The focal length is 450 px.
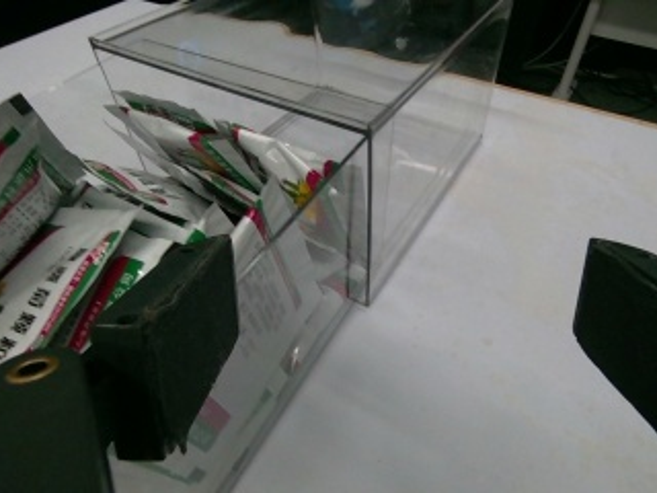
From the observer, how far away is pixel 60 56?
0.471 meters

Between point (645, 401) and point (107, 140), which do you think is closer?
point (645, 401)

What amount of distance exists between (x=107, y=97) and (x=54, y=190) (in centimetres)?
6.2

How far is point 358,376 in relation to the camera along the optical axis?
21.5 cm

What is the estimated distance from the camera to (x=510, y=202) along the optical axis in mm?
292

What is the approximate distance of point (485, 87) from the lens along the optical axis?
0.946 ft

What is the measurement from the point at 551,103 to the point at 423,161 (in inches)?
8.73

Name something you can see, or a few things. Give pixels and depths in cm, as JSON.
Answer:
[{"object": "sachets", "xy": [58, 255], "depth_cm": 17.2}]

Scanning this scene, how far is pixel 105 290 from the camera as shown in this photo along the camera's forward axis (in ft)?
0.507

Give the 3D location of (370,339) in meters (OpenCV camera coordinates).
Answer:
(0.022, 0.048, 0.227)

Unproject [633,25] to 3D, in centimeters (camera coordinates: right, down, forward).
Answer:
(98.2, -71.4, 134.4)

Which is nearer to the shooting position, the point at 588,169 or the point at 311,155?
the point at 311,155

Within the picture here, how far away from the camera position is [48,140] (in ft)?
0.639

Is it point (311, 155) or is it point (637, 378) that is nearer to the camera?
point (637, 378)

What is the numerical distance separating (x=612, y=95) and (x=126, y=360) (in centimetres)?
203.8

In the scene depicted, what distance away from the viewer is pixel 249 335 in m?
0.148

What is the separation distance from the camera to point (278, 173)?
0.687 feet

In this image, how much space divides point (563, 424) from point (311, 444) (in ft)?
0.374
